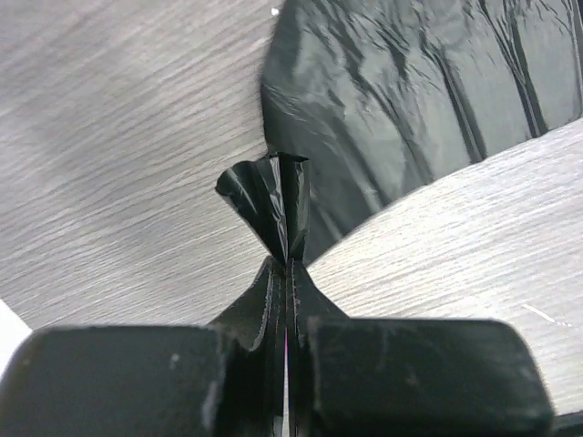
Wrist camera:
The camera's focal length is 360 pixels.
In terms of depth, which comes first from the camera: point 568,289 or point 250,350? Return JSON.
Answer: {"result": "point 250,350"}
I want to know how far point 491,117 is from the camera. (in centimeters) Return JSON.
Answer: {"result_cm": 17}
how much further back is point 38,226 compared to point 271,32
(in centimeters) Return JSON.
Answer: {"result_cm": 5}
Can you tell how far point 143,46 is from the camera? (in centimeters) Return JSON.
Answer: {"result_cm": 16}
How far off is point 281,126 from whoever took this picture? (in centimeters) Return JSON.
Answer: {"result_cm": 18}
